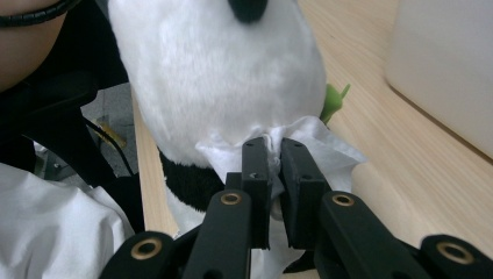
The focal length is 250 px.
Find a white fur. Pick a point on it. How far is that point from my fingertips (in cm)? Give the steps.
Where the fingertips would meet: pixel (266, 154), depth ~ 11.2 cm
White fur: pixel (227, 76), depth ~ 13.5 cm
Ahead = object depth - fingertip depth = 13.5 - 11.2 = 2.3 cm
Right of the fingertips ~ -1.9 cm
Down from the fingertips ~ -4.0 cm
Straight-line distance = sqrt(ahead**2 + right**2 + down**2) = sqrt(2.3**2 + (-1.9)**2 + (-4.0)**2) = 5.0 cm
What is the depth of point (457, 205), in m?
0.228
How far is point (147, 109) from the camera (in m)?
0.137
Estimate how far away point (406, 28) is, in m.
0.248
